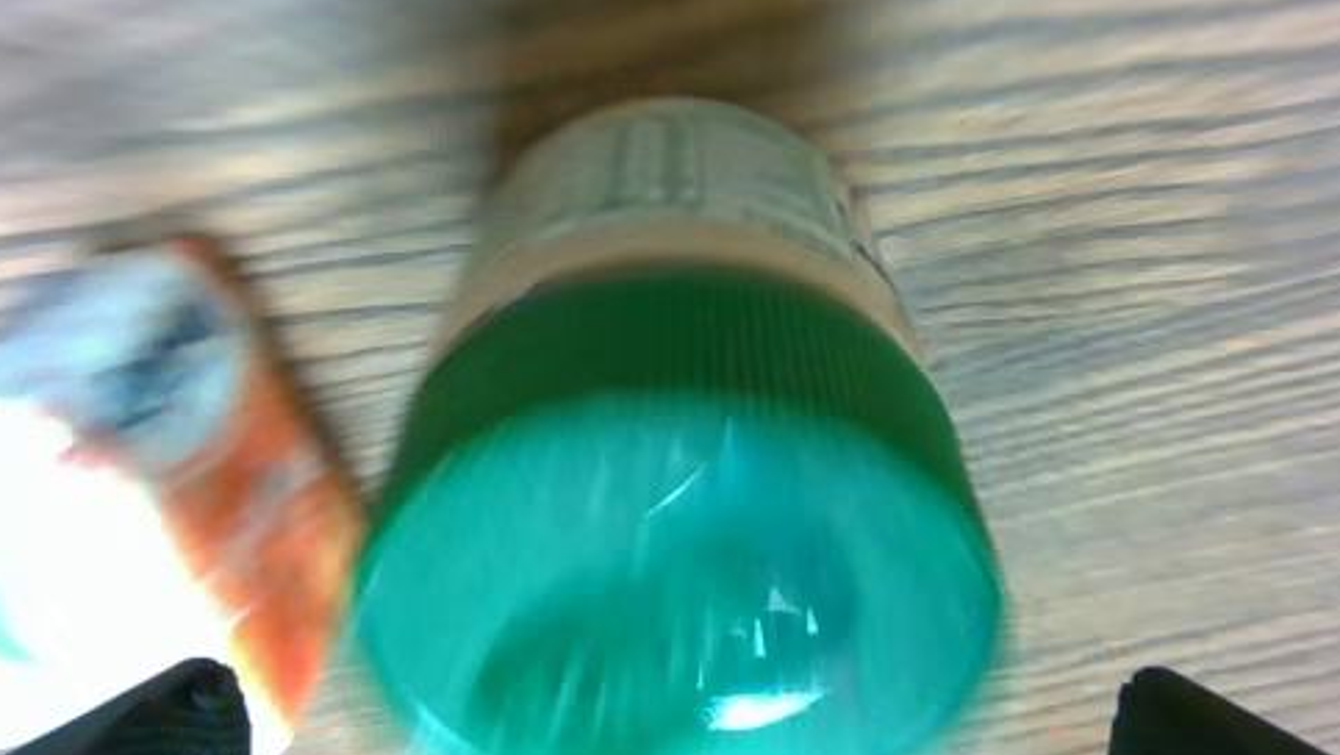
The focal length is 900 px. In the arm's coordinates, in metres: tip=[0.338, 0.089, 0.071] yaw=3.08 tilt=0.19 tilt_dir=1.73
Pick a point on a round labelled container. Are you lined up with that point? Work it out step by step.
Round labelled container: pixel (678, 631)
Where the gripper would land: (684, 710)
Offset right in the picture ~ -0.001 m
Offset up in the picture ~ 0.014 m
Picture right, in the arm's axes = (cos(yaw), sin(yaw)) = (cos(3.08), sin(3.08)) = (-0.998, 0.062)
Picture up, in the arm's axes = (-sin(yaw), cos(yaw)) = (-0.062, -0.998)
Move = offset right * picture right + offset up * picture up = -0.001 * (-0.998, 0.062) + 0.014 * (-0.062, -0.998) = (0.000, -0.014) m
New position = tip + move = (0.338, 0.089) + (0.000, -0.014) = (0.338, 0.075) m
Length of the move = sqrt(0.000**2 + (-0.014)**2) = 0.014 m
Lined up (within 0.02 m)? 0.014 < 0.02, so yes
